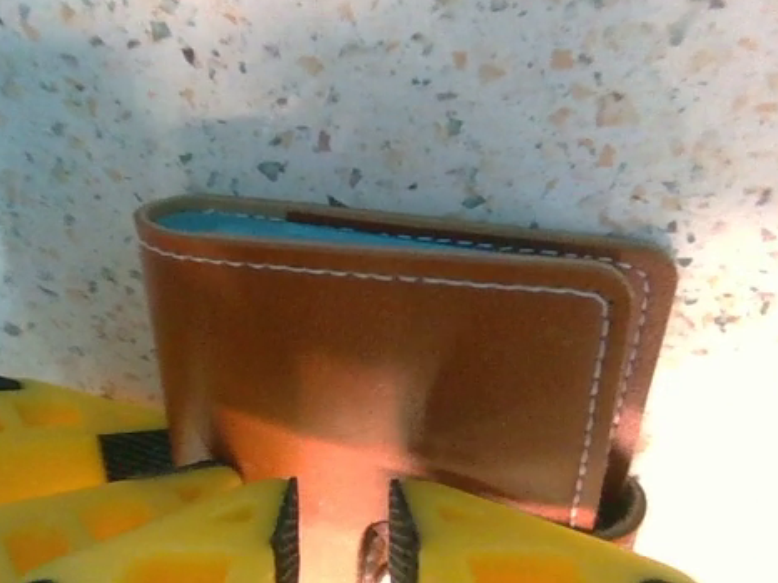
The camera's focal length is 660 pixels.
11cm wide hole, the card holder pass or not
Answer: Yes.
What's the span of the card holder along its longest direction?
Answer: 7.7cm.
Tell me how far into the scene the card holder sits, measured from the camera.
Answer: 9.5cm.
